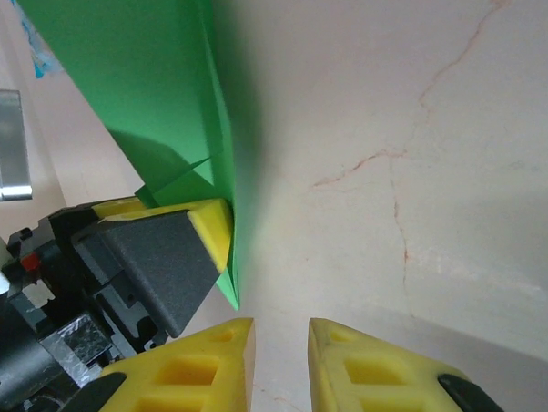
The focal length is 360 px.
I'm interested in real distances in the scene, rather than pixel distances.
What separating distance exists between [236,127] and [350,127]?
6.9cm

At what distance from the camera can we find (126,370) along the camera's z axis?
65mm

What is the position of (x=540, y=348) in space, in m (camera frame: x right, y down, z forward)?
(0.073, 0.039, 0.096)

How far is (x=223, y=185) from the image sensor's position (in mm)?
178

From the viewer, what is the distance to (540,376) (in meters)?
0.099

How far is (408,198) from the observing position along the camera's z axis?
0.374 ft

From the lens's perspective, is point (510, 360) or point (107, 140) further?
point (107, 140)

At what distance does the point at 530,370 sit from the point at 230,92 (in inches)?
6.04

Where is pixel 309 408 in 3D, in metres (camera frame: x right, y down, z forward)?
(0.020, 0.116, 0.202)

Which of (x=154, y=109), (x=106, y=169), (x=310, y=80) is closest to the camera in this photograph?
(x=310, y=80)

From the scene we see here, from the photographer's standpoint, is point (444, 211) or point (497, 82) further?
point (444, 211)

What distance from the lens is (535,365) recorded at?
9.9 cm

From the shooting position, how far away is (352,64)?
11.5cm

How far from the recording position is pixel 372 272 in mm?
134

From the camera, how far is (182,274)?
0.158 meters

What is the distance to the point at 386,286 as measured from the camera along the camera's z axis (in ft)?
0.432

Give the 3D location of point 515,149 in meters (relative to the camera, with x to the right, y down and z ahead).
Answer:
(0.060, -0.014, 0.087)

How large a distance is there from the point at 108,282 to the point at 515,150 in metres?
0.145

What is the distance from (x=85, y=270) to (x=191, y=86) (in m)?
0.088

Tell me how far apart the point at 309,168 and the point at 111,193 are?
31.1cm

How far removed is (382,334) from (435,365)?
77mm

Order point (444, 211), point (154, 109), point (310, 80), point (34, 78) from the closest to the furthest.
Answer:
point (444, 211) < point (310, 80) < point (154, 109) < point (34, 78)

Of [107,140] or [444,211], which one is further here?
[107,140]
